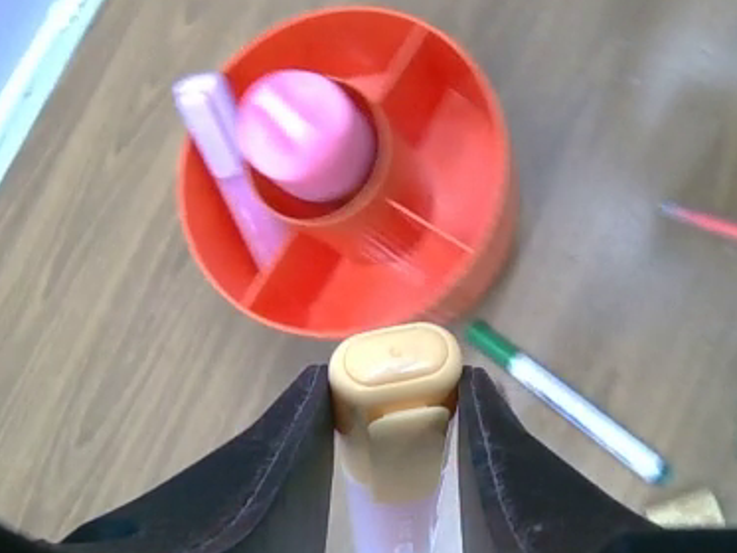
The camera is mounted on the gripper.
the pink highlighter at column 303, row 135 camera depth	275 mm
estimated width of the pink highlighter at column 303, row 135	54 mm
the round orange holder depth value	377 mm
the orange-capped highlighter at column 392, row 376 distance from lens	132 mm
